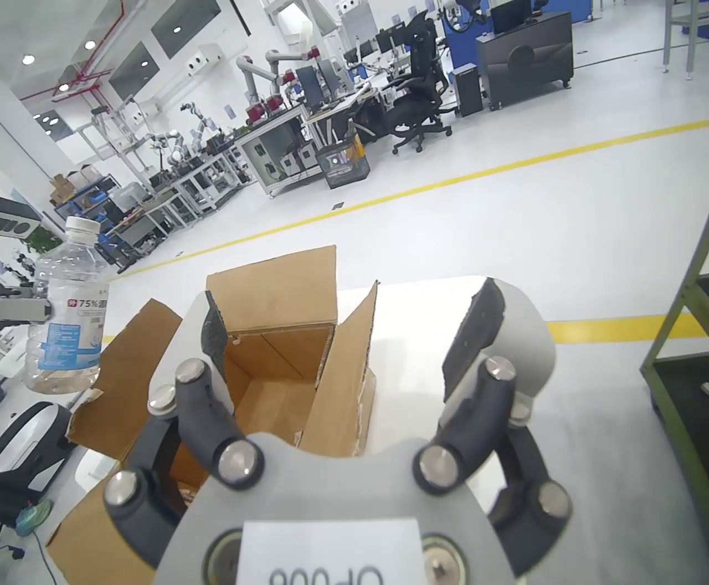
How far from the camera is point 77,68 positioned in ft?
17.487

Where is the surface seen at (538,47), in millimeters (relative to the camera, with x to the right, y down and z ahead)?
(1863, -2283, 2317)

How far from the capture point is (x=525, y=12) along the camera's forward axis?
2311 mm

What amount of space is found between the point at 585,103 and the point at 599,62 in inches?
52.37

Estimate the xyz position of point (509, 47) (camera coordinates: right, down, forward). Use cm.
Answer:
(160.1, -231.0, 239.0)

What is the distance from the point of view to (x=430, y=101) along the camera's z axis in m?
2.686

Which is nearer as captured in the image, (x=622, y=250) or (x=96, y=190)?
(x=622, y=250)

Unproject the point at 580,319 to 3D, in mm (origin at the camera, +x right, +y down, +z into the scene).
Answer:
(905, 141, 975)

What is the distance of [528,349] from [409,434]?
14.41 inches

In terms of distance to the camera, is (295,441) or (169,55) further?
(169,55)

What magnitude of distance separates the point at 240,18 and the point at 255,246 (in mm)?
5497

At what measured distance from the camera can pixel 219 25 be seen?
507.1cm

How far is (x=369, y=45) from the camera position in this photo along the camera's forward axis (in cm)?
484.8

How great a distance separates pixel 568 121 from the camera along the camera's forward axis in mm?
2044

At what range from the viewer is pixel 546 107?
7.837 ft

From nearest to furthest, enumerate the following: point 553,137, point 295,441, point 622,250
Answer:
point 295,441 → point 622,250 → point 553,137

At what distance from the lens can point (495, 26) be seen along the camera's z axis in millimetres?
2468

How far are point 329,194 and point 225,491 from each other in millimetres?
3138

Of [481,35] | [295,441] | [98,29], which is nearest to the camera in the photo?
[295,441]

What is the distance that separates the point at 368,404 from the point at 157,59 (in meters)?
8.449

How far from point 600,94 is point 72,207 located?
304.79 inches

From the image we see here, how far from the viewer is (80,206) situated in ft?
15.219

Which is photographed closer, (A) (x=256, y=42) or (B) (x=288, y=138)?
(B) (x=288, y=138)
